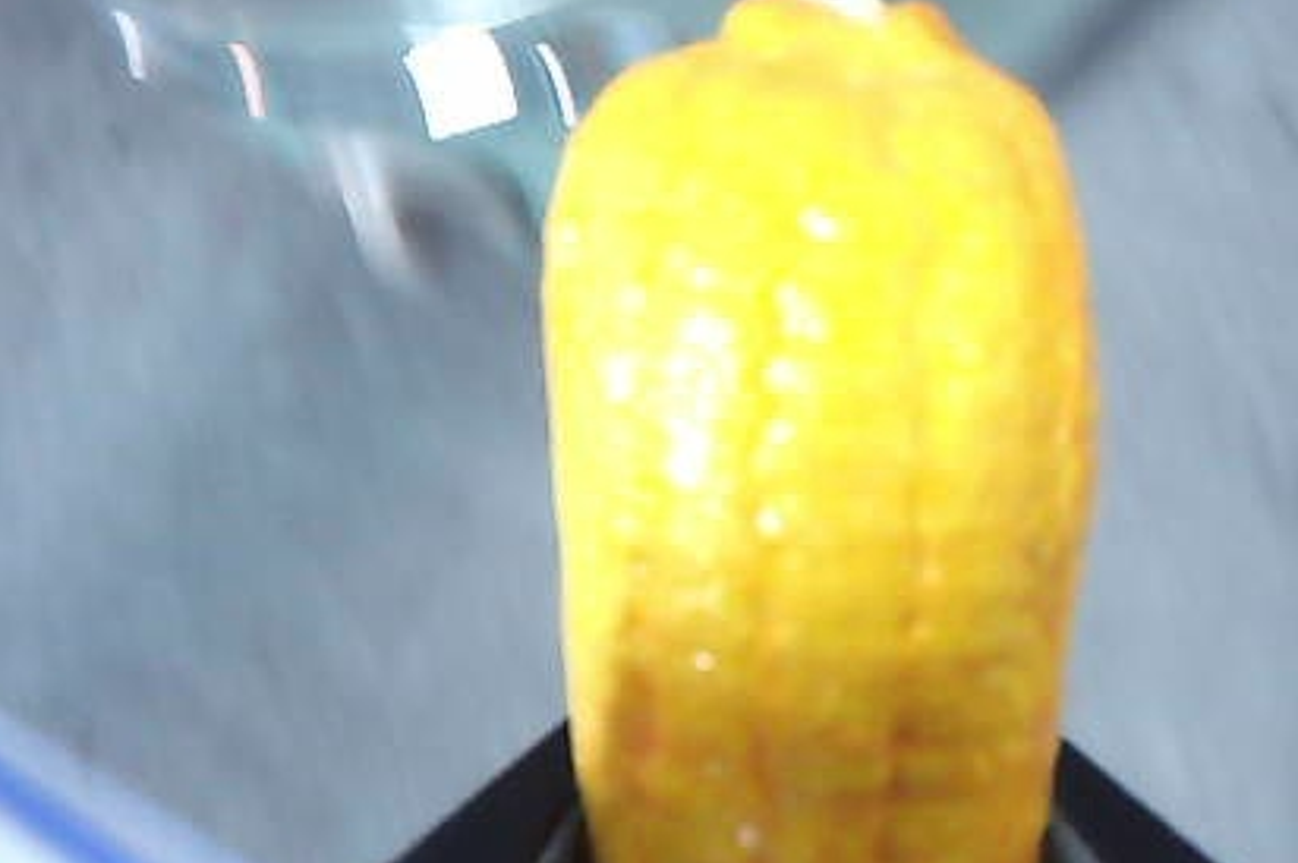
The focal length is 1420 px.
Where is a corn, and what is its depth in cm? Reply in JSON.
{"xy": [820, 628], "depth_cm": 9.0}
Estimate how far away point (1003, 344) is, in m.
0.090
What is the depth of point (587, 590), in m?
0.097
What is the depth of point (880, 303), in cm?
8.8
